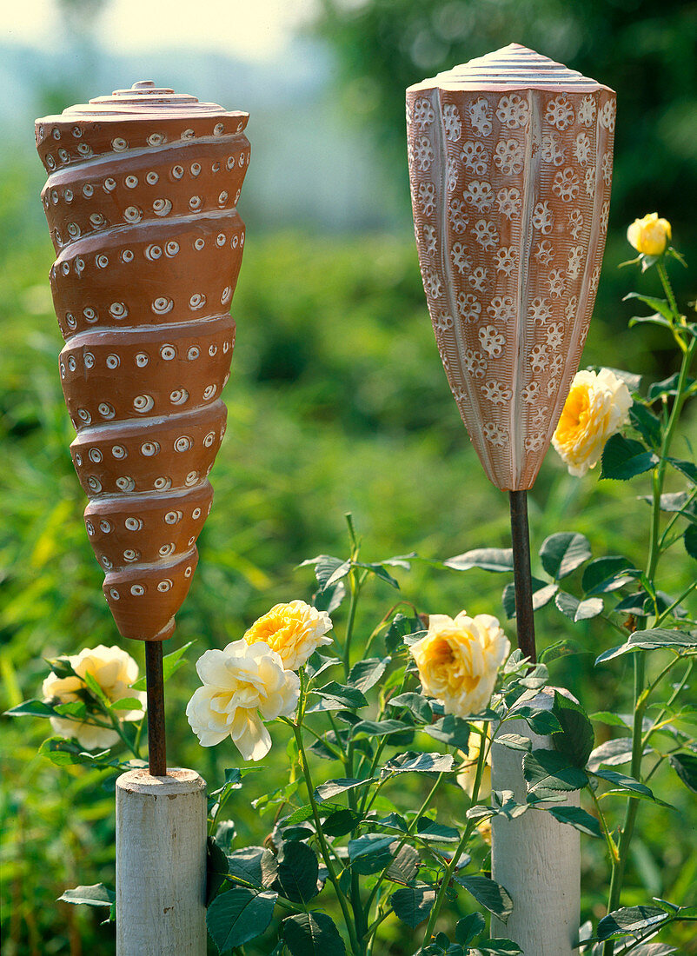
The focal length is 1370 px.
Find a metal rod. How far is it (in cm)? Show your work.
Position in the image: (522, 574)
Opposite edges: (516, 491), (534, 661)
Size in the image = √((534 - 516)² + (661 - 491)²) = 171 px
True size ≈ 12.3 cm
Distance = focal length · true size / size in the image = 1370 · 12.3 / 171 = 98.5 cm
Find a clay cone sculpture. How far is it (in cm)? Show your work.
Position in the image: (143, 326)
Opposite edges: (147, 82), (147, 640)
Size in the image = 640 - 82 = 558 px
True size ≈ 35.5 cm
Distance = focal length · true size / size in the image = 1370 · 35.5 / 558 = 87.2 cm
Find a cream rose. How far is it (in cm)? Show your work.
Position in the image: (241, 696)
Opposite edges: (213, 746), (268, 647)
Size in the image = √((268 - 213)² + (746 - 647)²) = 113 px
True size ≈ 6.9 cm
Distance = focal length · true size / size in the image = 1370 · 6.9 / 113 = 83.7 cm
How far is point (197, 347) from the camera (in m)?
0.875
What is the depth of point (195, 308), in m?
0.875
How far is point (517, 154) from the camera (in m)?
0.899
